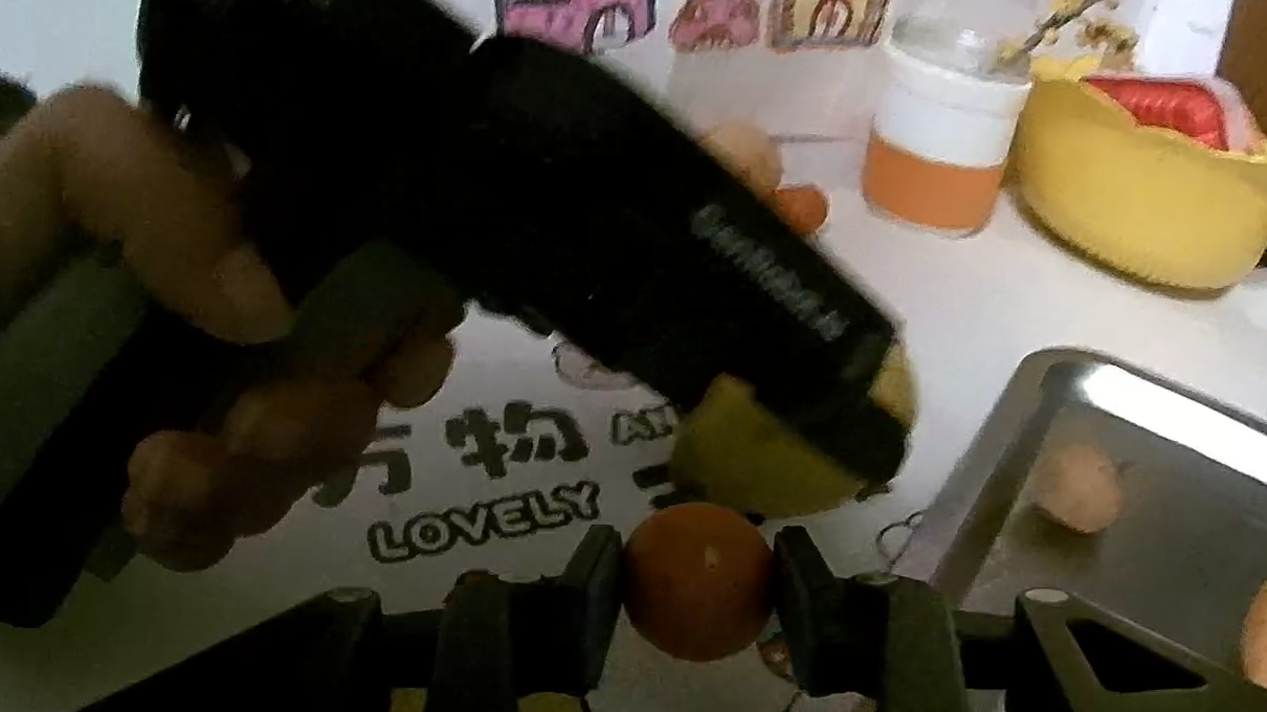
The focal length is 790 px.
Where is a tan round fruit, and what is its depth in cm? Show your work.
Position in the image: (697, 564)
Endpoints: (698, 503), (698, 661)
Apparent size = 661 − 503 = 158 px
True size ≈ 2.7 cm
Distance = focal length × true size ÷ apparent size = 790 × 2.7 ÷ 158 = 13.5 cm
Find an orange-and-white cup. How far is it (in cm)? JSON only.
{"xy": [941, 130], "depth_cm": 38.3}
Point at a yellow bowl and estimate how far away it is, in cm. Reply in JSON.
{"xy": [1157, 205], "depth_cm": 36.2}
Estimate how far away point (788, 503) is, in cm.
20.9
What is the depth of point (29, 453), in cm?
9.2
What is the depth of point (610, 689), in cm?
16.9
